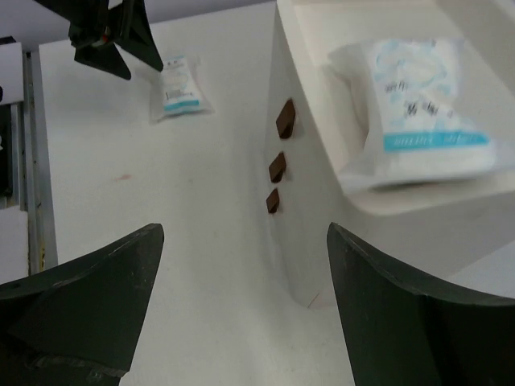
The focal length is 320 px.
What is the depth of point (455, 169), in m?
0.173
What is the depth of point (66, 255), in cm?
42.3
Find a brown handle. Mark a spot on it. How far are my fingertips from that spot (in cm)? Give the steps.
Where the fingertips would meet: pixel (244, 232), depth ~ 14.9 cm
Brown handle: pixel (285, 122), depth ~ 29.1 cm
Ahead = object depth - fingertip depth = 29.1 - 14.9 = 14.2 cm
Right of the fingertips ~ 3.2 cm
Down from the fingertips ~ -8.6 cm
Straight-line distance = sqrt(ahead**2 + right**2 + down**2) = sqrt(14.2**2 + 3.2**2 + (-8.6)**2) = 16.9 cm
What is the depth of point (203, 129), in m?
0.551
